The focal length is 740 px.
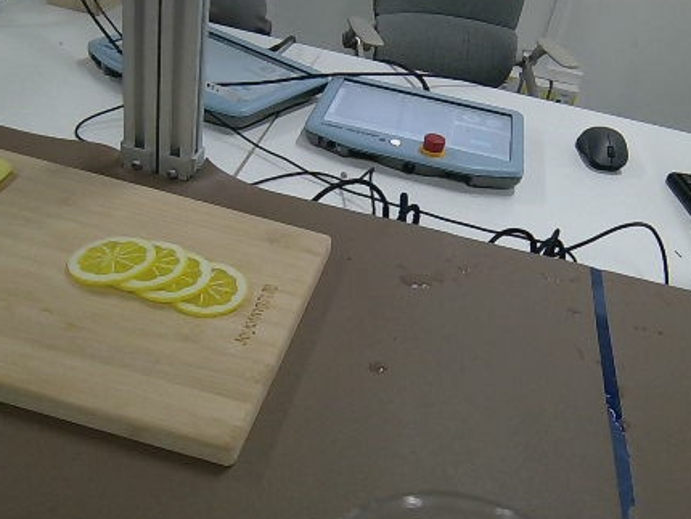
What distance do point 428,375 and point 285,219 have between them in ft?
0.68

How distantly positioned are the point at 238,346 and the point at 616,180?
767mm

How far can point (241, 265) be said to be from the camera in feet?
1.83

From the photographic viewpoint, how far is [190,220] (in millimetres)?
594

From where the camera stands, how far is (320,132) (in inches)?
38.79

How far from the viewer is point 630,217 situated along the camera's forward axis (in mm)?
987

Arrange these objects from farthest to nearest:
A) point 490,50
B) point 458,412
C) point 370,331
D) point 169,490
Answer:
point 490,50 > point 370,331 > point 458,412 > point 169,490

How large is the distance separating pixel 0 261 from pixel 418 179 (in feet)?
1.88

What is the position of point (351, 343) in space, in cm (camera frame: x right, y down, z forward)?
(0.4, 6.0, 53.2)

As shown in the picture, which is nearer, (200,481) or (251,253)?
(200,481)

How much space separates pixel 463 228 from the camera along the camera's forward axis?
2.913ft

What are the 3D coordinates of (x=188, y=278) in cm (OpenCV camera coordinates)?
(-10.9, 1.4, 52.0)

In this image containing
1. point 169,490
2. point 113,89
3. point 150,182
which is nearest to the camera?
point 169,490

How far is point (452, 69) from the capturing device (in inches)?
79.66

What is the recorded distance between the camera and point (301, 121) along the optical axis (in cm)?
105.9

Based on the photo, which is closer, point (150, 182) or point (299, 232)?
point (299, 232)

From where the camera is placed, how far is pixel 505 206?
0.95 metres

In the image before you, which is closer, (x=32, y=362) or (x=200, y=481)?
(x=200, y=481)

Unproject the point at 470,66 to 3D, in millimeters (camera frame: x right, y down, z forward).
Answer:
(339, -524, 2030)

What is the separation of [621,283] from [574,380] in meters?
0.15

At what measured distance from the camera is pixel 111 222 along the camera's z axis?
57.7 cm

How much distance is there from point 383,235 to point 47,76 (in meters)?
0.64

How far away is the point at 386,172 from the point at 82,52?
0.52 meters
